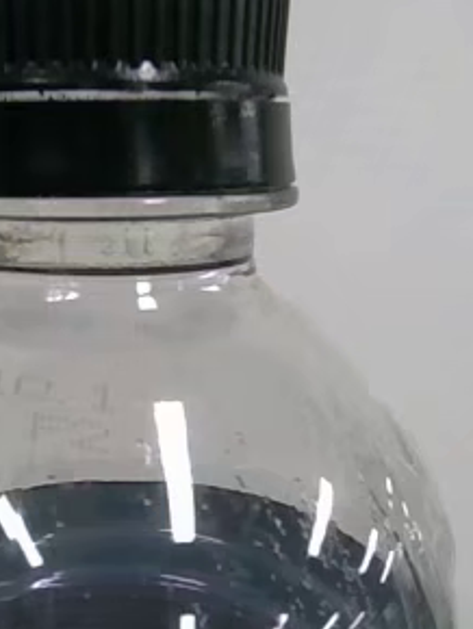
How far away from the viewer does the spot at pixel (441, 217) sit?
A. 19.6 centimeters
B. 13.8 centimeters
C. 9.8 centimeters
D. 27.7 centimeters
D. 27.7 centimeters
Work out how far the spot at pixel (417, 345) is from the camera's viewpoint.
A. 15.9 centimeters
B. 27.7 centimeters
B. 27.7 centimeters
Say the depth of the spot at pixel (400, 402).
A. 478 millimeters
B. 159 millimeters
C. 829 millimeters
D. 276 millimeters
D. 276 millimeters
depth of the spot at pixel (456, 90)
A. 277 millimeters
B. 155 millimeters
A. 277 millimeters
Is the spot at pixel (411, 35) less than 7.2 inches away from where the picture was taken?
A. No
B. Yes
A. No
